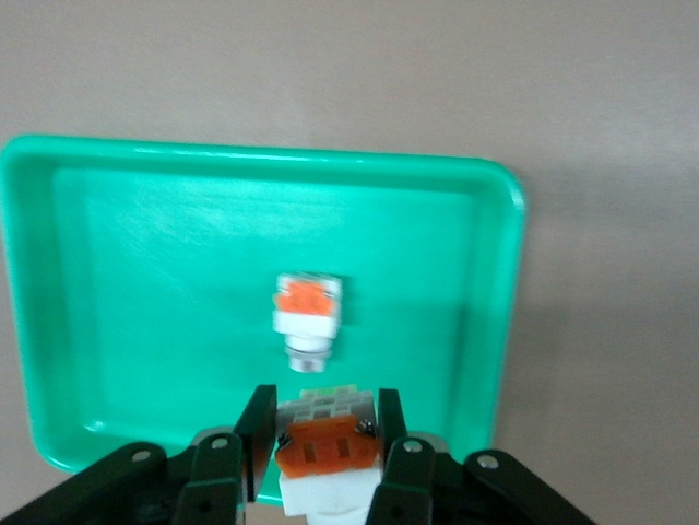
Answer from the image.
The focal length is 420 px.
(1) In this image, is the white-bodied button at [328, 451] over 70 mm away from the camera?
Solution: Yes
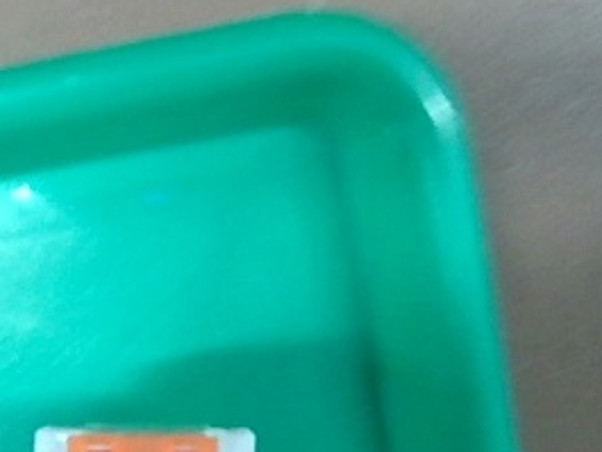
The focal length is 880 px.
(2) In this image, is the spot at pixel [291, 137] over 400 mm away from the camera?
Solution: No
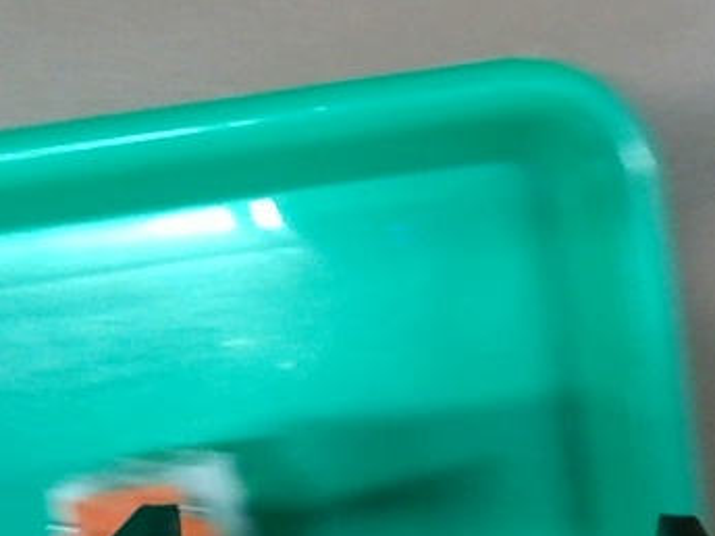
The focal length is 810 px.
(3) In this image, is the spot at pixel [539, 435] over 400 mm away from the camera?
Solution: No
